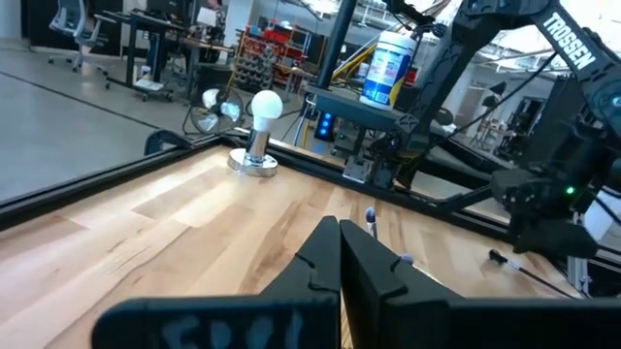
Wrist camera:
Which of the point at (87, 149) or the point at (204, 108) is the shorter distance from the camera?

point at (87, 149)

For this image, determine the depth of the point at (49, 110). Give it in m. Number only.

2.68

I'd like the distance from the camera to the point at (182, 78). Give it in m. Number only.

4.02

Which is more close to camera, the point at (168, 221) or the point at (16, 28)?

point at (168, 221)

Work out how far the point at (603, 171) is from the camera's viewpoint. Give it in m. Number only.

0.41

Find the real distance, not the image one, between the point at (603, 171) and the point at (49, 110). Give it in m. Number only.

3.54

Q: distance between the point at (182, 78) and the point at (204, 108)? Give it in m. Number only.

1.12

